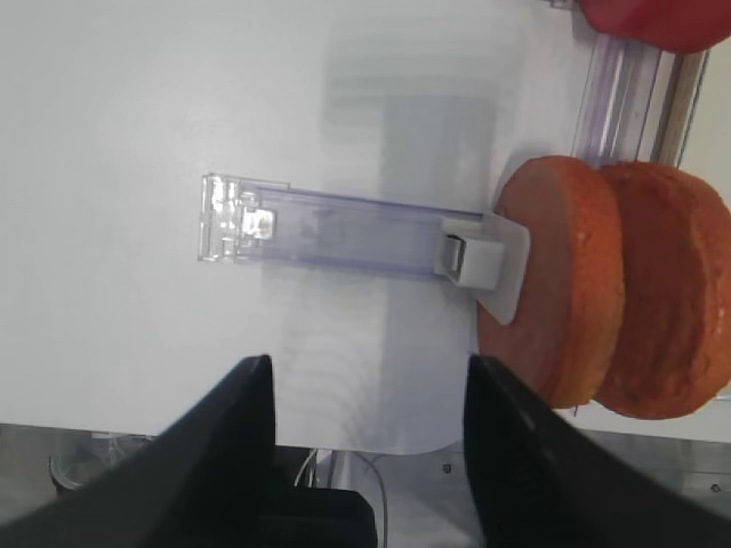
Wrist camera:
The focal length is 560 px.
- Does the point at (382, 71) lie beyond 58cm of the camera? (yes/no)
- no
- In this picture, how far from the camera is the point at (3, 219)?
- Roughly 24.4cm from the viewpoint.
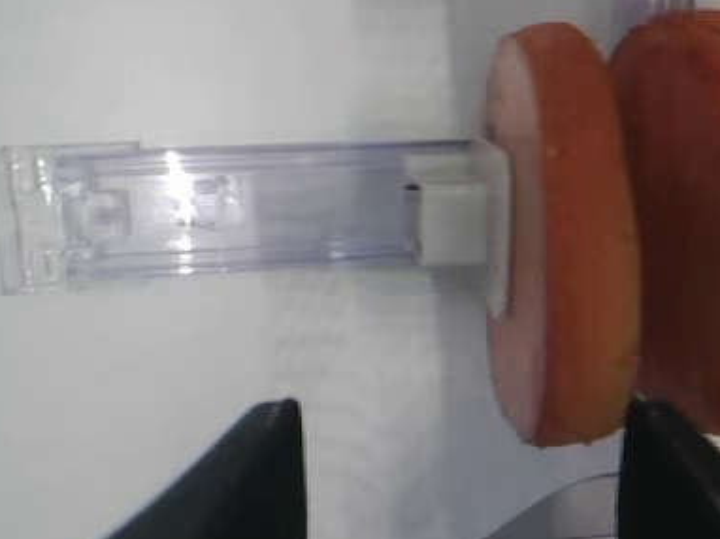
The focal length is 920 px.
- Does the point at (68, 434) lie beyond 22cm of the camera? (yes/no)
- yes
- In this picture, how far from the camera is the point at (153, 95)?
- Roughly 25.0cm from the viewpoint.
